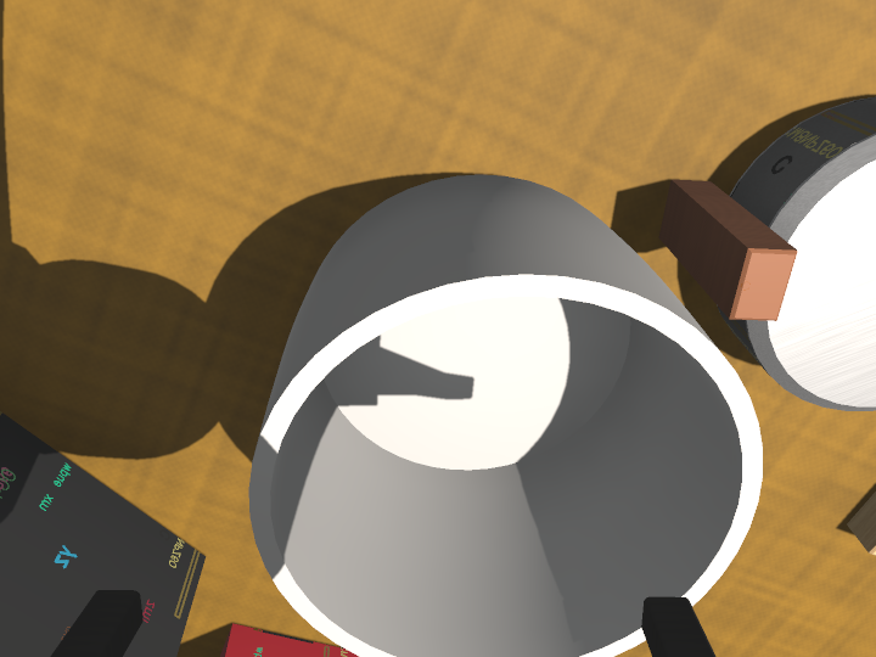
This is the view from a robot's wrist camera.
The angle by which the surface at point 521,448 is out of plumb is 90°.
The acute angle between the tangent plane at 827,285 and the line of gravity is 90°.
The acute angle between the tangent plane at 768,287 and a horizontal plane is 0°.
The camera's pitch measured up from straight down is 27°.
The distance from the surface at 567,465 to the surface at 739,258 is 10 cm.
